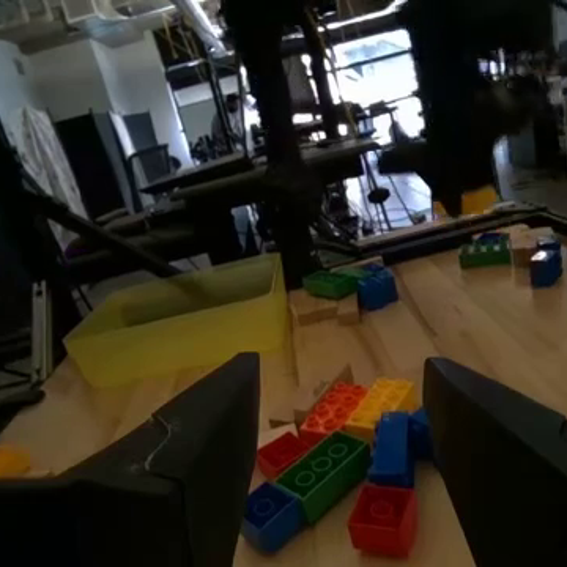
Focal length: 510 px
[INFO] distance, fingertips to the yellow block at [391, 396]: 307 mm.
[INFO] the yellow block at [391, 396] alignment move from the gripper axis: Right 61 mm, down 166 mm.
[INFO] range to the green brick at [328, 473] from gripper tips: 244 mm.
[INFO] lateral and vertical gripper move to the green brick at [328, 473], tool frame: Right 7 mm, down 173 mm.
